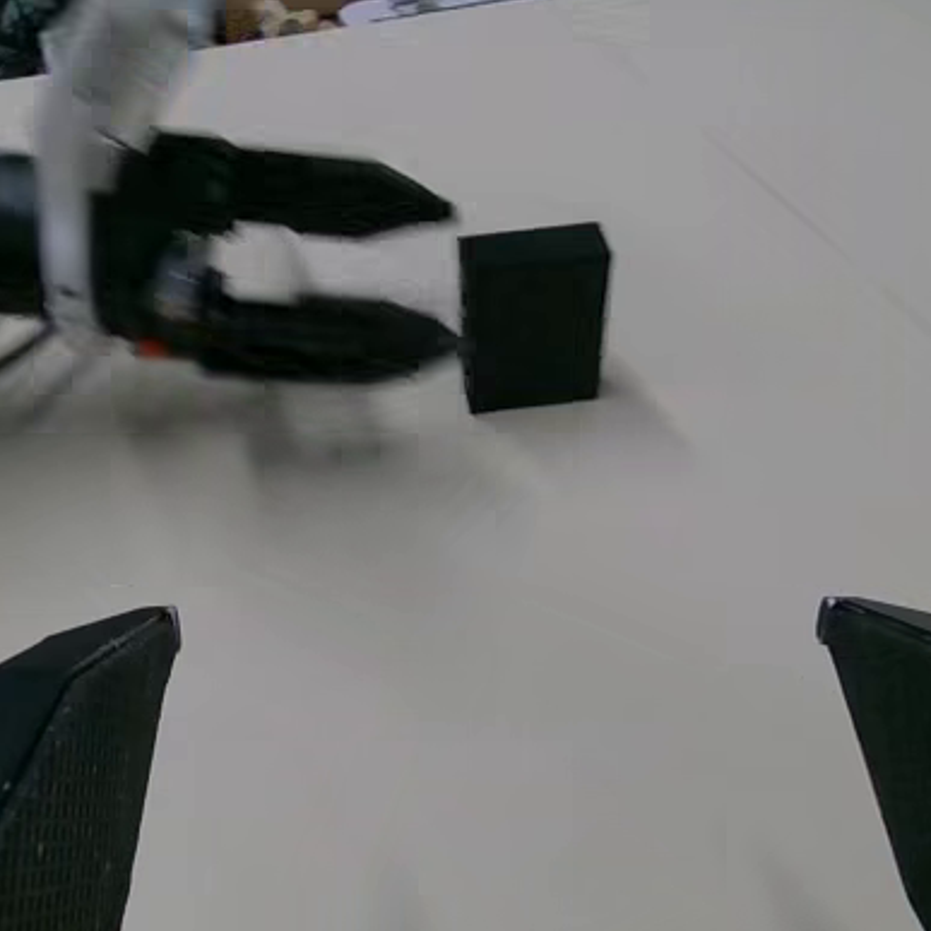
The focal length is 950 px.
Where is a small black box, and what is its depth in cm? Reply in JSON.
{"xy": [532, 285], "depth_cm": 27.2}
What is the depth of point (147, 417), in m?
0.303
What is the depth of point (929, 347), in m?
0.298
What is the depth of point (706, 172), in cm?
40.0
